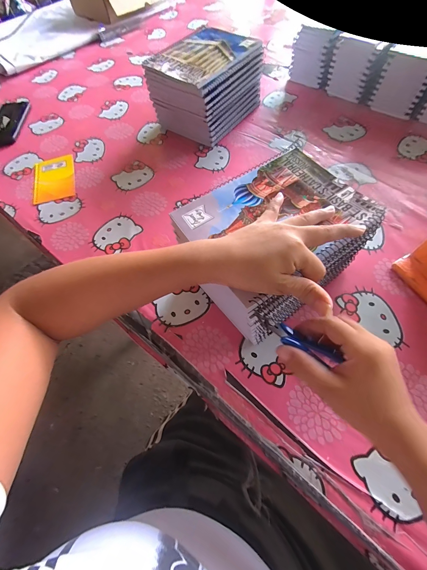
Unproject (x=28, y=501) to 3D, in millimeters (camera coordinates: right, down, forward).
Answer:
(-685, 801, 947)

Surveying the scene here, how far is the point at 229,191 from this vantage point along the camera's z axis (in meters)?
0.32

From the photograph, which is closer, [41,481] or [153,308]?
[153,308]

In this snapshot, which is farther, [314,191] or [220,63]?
[220,63]

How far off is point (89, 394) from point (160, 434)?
2.890 ft

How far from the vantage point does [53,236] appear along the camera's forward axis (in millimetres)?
448

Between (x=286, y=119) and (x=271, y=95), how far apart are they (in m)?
0.10

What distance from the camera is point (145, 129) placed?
1.931ft

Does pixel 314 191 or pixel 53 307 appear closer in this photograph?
pixel 53 307

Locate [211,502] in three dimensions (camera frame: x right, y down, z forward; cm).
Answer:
(-0.2, 27.2, 32.0)

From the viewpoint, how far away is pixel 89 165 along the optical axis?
550 millimetres

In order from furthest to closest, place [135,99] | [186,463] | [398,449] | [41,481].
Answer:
[41,481] → [135,99] → [186,463] → [398,449]

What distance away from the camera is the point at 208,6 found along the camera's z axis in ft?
3.07

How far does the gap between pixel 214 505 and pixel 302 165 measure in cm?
44.4

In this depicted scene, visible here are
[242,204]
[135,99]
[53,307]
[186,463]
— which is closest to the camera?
[53,307]

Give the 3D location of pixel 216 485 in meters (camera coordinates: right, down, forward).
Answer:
(0.004, 0.271, 0.345)

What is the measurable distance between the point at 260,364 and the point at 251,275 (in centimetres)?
15.7

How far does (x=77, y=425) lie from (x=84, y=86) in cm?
123.7

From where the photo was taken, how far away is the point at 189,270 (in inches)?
9.04

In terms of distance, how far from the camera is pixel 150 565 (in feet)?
0.56

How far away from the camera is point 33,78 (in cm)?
74.1

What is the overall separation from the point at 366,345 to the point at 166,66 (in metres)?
0.58

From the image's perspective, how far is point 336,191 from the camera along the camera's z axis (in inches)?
12.13
